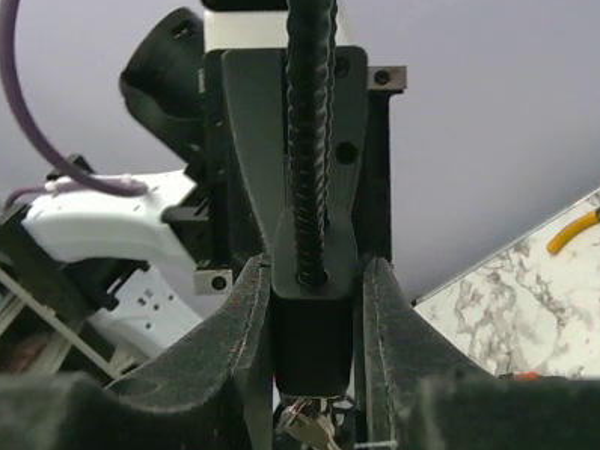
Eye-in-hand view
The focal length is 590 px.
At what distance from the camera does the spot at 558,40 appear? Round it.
I'd say 28 inches.

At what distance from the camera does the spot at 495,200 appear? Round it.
I'd say 32 inches.

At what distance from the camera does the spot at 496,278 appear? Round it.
I'd say 30 inches.

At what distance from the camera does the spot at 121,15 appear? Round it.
I'd say 29 inches.

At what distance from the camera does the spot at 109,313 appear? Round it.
I'd say 22 inches.

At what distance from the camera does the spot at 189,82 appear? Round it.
I'd say 12 inches.

